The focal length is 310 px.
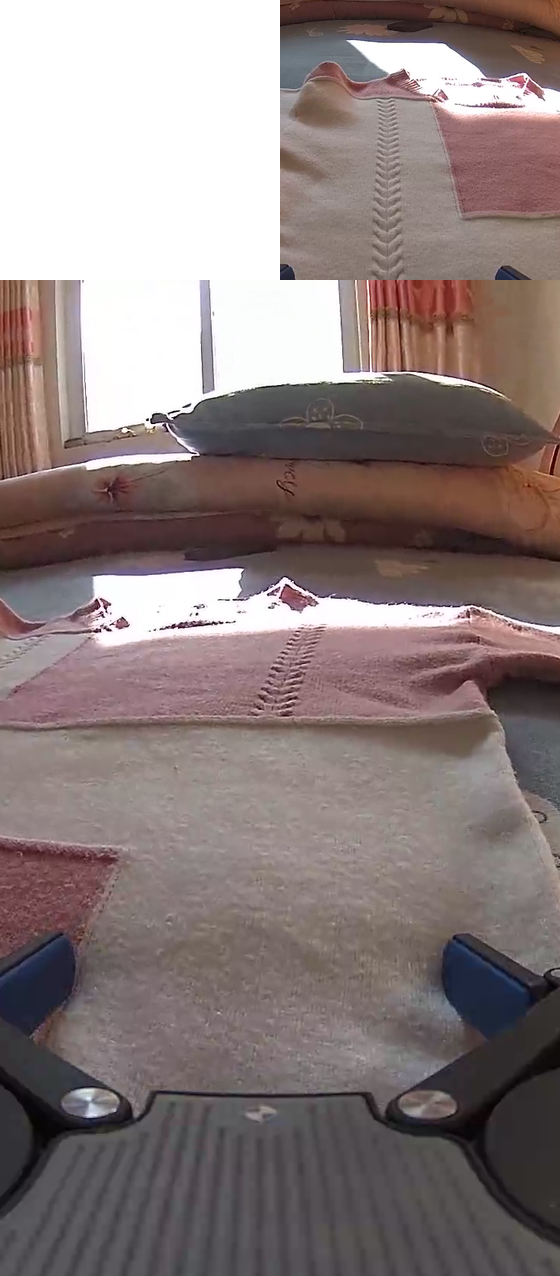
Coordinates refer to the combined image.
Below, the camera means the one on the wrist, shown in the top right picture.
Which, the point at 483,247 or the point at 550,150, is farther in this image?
the point at 550,150

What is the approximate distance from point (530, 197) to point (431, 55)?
396mm

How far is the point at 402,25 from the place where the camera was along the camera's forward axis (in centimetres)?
82.7

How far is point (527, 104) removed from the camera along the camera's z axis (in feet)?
1.339

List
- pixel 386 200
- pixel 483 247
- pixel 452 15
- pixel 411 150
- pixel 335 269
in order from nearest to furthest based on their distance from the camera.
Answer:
pixel 335 269, pixel 483 247, pixel 386 200, pixel 411 150, pixel 452 15

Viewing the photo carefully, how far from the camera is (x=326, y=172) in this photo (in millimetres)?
250

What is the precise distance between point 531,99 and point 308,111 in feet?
0.989

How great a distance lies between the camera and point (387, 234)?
0.199m

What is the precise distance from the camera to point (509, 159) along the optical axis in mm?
288

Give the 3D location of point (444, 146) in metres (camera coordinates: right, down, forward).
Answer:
(0.024, 0.006, 0.299)

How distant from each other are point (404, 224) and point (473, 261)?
55 mm

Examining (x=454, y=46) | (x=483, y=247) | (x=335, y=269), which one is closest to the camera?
(x=335, y=269)

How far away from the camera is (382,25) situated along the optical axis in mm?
809

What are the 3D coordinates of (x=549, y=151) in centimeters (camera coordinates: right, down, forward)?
(13.7, 0.8, 30.6)

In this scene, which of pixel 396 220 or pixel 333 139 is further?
pixel 333 139

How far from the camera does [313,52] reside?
0.558 meters

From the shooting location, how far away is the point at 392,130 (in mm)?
318

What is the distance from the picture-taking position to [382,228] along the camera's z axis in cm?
20.3

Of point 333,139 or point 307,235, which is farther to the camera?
point 333,139

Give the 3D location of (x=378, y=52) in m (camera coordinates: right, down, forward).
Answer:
(-0.076, -0.169, 0.570)

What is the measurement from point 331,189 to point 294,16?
82.8cm

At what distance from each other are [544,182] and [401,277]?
0.532 feet

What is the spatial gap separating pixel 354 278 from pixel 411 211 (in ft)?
0.225
